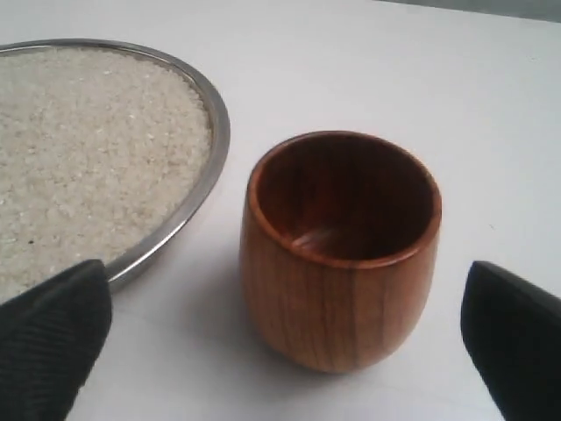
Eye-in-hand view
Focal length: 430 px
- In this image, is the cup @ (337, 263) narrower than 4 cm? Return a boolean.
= False
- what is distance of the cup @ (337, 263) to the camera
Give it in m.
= 0.13
